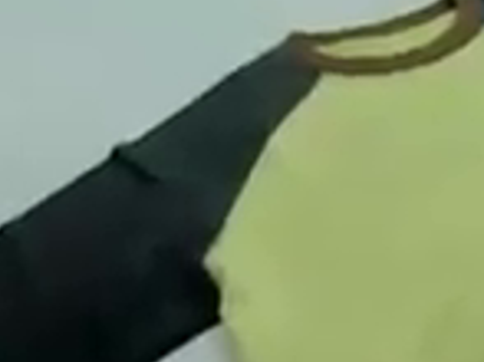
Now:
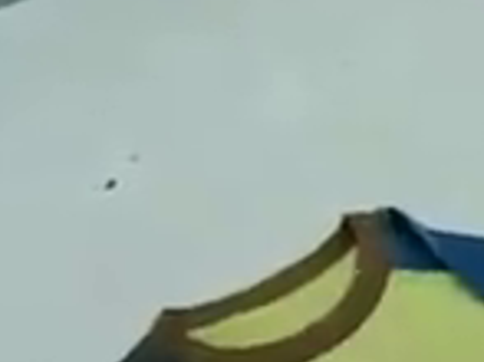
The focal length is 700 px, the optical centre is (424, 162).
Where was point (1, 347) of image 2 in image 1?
[147, 55]
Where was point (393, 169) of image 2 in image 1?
out of view
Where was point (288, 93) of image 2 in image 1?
out of view
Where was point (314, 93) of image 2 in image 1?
out of view
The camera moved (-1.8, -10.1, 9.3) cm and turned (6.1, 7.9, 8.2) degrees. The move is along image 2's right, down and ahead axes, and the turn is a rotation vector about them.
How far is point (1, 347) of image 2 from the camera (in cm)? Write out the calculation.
Same point in image 1: (147, 55)
Lens distortion: too large to triangulate
Depth by eye ≈ 33.8 cm
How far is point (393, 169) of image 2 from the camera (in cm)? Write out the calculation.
Same point in image 1: out of view, so can't triangulate
Depth by eye ≈ 46.3 cm
